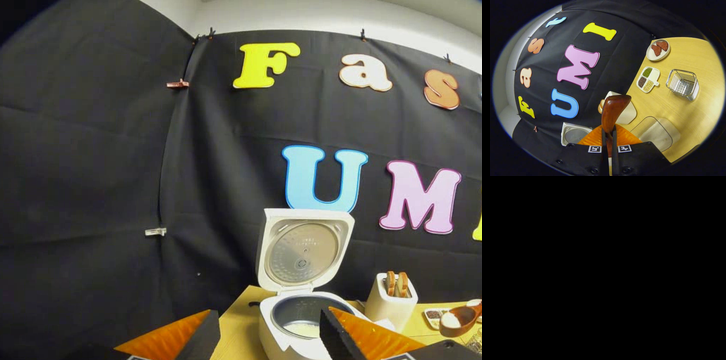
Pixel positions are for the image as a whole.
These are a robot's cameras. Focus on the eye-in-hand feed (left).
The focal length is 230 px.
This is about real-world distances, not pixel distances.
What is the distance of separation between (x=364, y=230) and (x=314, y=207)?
0.227 meters

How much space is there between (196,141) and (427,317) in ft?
4.092

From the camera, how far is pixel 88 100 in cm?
57.8

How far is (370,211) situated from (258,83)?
0.786 m

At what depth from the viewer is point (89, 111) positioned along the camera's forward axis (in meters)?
0.591

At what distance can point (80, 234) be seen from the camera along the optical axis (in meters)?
0.571

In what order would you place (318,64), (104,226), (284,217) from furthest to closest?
1. (318,64)
2. (104,226)
3. (284,217)

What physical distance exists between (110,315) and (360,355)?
3.005 feet

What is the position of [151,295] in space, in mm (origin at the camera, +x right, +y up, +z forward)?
(-422, -565, 833)

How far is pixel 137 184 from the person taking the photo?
0.833 meters

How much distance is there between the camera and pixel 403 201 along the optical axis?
714mm

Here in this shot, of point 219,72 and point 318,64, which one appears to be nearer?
point 318,64

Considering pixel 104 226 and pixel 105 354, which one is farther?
pixel 104 226

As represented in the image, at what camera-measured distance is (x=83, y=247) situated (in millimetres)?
577

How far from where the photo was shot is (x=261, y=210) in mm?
899

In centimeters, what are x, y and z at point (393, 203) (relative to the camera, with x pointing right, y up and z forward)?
(59.2, -8.6, 72.7)

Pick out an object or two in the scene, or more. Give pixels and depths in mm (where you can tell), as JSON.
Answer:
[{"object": "white rice cooker", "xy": [297, 351], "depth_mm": 260}, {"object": "wooden spoon", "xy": [460, 319]}, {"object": "white chopstick holder", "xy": [391, 300], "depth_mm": 433}]

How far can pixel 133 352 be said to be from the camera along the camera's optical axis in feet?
0.223
